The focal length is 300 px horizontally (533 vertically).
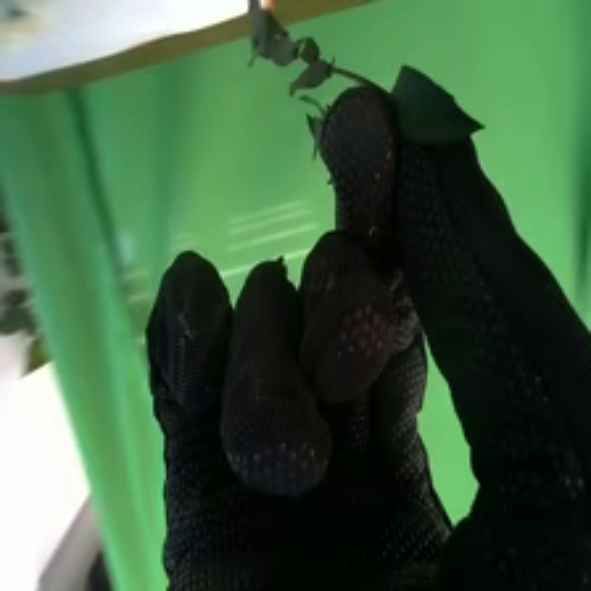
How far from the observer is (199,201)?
18.29 inches

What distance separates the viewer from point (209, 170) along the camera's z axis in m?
0.453

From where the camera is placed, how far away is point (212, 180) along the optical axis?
1.498 feet

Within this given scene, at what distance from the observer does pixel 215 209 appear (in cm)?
46.5

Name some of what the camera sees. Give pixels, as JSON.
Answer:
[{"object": "leafy green sprig", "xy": [312, 75]}]
